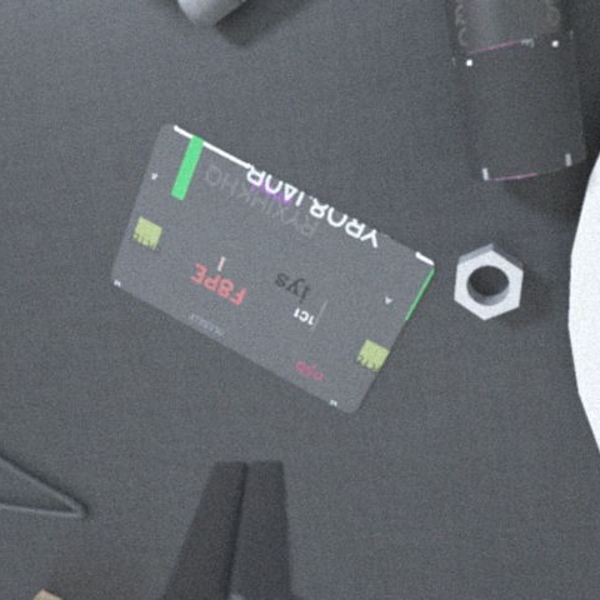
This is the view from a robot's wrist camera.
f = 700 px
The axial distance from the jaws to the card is 123 millimetres.
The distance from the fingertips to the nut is 116 millimetres.
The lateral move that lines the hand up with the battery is 49 millimetres right.
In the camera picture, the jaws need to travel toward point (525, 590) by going down.
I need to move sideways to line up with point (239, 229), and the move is 16 millimetres left.
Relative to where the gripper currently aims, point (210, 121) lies 23 millimetres left and 24 millimetres up.
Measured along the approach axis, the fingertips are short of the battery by 86 millimetres.
